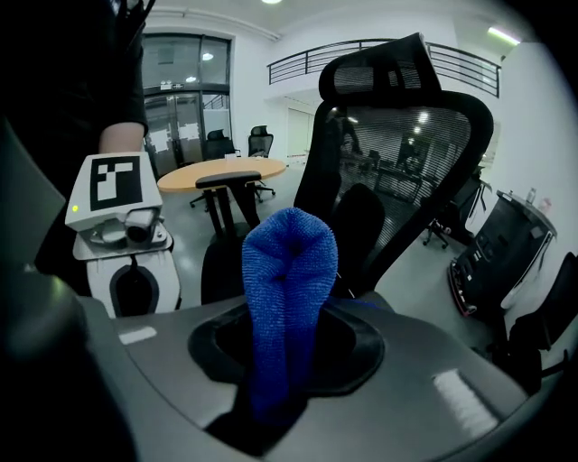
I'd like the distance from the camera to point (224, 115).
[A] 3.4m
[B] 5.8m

A

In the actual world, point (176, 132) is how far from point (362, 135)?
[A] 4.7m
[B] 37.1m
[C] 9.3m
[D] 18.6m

A

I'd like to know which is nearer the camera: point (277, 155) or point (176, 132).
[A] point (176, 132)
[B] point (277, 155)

A

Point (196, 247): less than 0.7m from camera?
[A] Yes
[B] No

B

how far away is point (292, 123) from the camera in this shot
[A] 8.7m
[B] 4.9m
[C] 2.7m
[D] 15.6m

B

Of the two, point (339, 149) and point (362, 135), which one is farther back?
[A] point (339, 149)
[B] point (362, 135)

A

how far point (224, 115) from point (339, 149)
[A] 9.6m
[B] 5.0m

B

